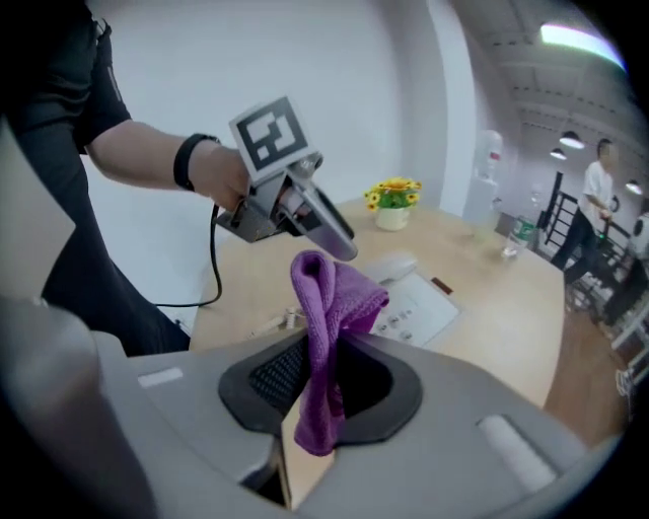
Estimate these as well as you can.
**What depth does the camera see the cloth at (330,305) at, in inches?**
3.9in

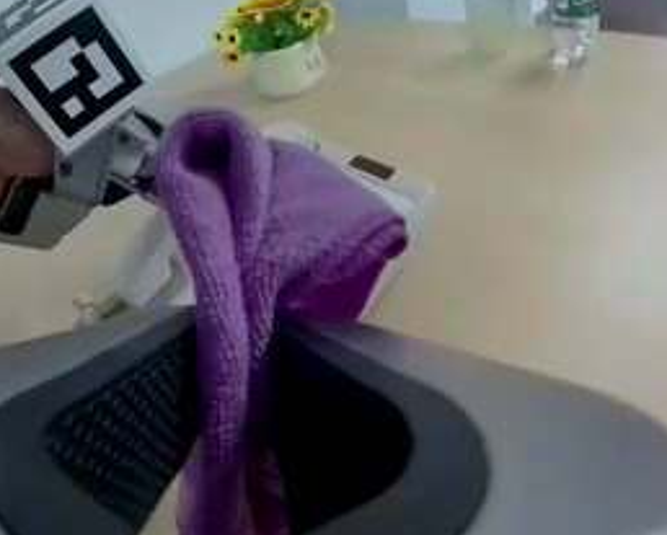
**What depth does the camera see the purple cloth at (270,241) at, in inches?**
4.1in

